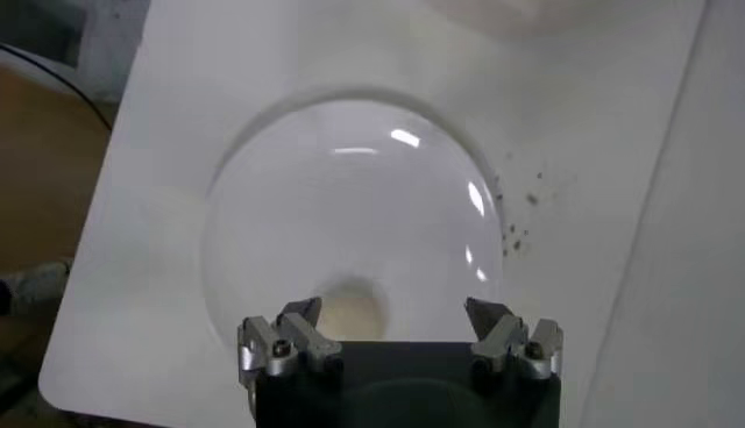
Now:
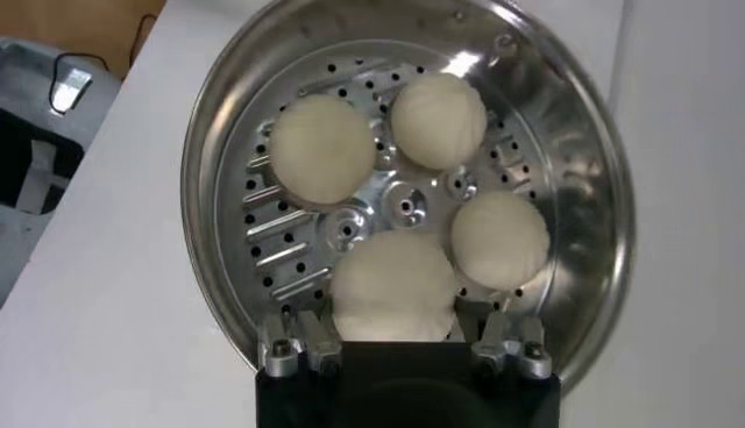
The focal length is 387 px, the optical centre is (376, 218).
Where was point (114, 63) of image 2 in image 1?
out of view
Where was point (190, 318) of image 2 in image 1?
out of view
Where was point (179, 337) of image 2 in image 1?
out of view
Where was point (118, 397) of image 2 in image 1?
[274, 45]
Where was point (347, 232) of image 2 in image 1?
out of view
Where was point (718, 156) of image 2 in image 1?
out of view
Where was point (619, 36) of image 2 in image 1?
out of view
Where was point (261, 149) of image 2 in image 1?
out of view
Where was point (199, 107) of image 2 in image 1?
out of view
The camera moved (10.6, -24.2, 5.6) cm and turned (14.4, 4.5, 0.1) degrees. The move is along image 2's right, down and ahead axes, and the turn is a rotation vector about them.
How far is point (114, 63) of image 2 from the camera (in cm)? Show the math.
In image 1: out of view, so can't triangulate
Depth by eye ~ 104.5 cm
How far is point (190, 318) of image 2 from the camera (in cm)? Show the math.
In image 1: out of view, so can't triangulate
Depth by eye ~ 38.6 cm
